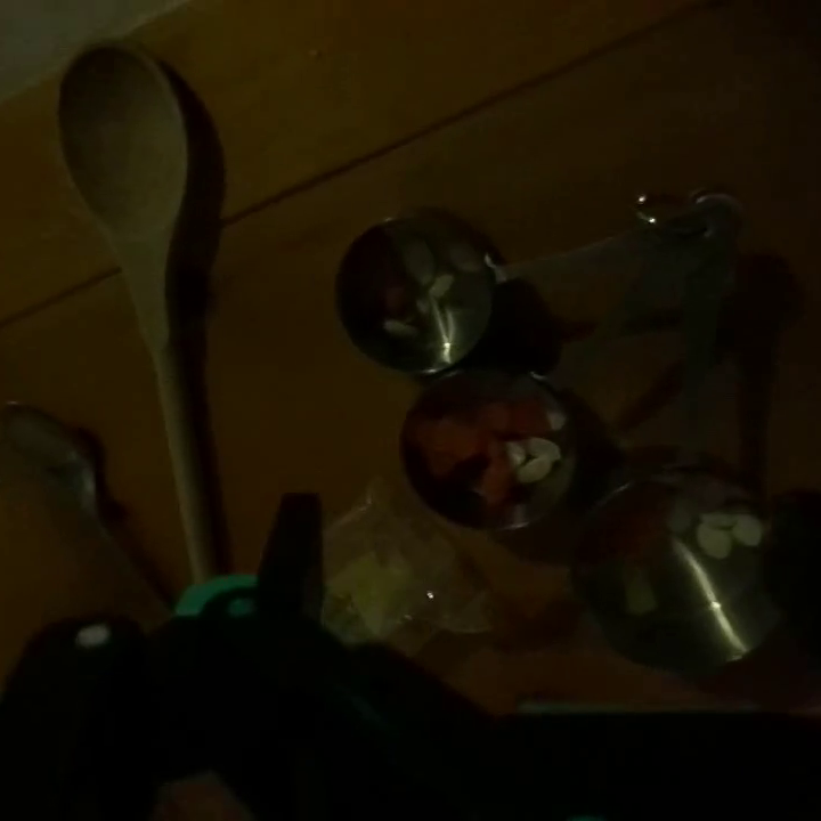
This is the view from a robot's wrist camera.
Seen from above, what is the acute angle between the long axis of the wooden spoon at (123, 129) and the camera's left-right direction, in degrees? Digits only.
81
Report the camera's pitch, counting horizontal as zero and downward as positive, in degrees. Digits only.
67
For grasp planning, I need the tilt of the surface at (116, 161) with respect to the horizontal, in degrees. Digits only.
12
